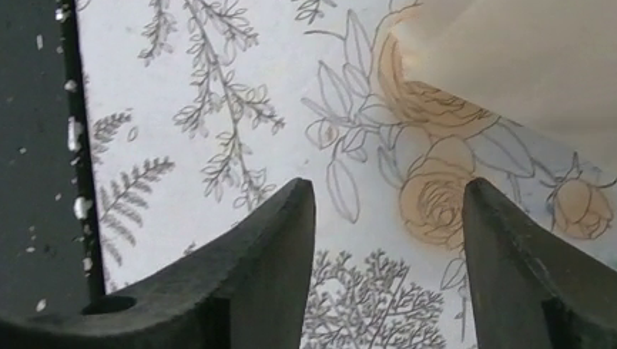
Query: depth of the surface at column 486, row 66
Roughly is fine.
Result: 165 mm.
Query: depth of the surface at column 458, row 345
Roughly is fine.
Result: 195 mm.
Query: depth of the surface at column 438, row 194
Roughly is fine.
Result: 181 mm.
